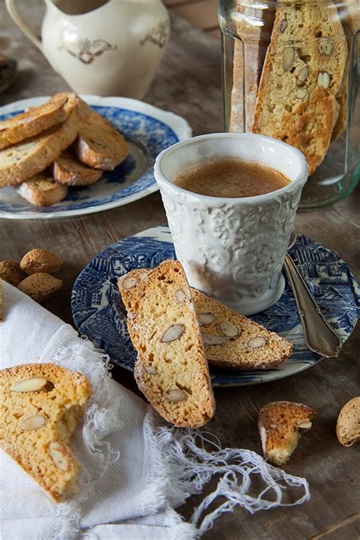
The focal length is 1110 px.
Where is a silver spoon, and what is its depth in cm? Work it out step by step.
Position in the image: (311, 313)
Opposite edges: (291, 234), (329, 357)
Size in pixels = sqrt((329 - 291)^2 + (357 - 234)^2) = 129 px
Real size: about 6.7 cm
Depth = focal length * real size / size in pixels = 1110 * 6.7 / 129 = 57.7 cm
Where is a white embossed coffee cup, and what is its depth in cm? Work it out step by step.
Position in the image: (232, 224)
Opposite edges: (220, 133), (246, 314)
Size in pixels = sqrt((246 - 220)^2 + (314 - 133)^2) = 183 px
Real size: about 9.7 cm
Depth = focal length * real size / size in pixels = 1110 * 9.7 / 183 = 58.8 cm
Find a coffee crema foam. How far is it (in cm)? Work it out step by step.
Position in the image: (232, 179)
Opposite edges: (174, 179), (289, 181)
Size in pixels = sqrt((289 - 174)^2 + (181 - 179)^2) = 115 px
Real size: about 6.4 cm
Depth = focal length * real size / size in pixels = 1110 * 6.4 / 115 = 61.8 cm
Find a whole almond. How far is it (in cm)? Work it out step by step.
Position in the image: (39, 285)
Opposite edges: (17, 288), (61, 284)
Size in pixels = sqrt((61 - 17)^2 + (288 - 284)^2) = 44 px
Real size: about 2.5 cm
Depth = focal length * real size / size in pixels = 1110 * 2.5 / 44 = 63.1 cm
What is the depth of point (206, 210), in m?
0.57
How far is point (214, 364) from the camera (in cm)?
54.7
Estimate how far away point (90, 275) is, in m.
0.62
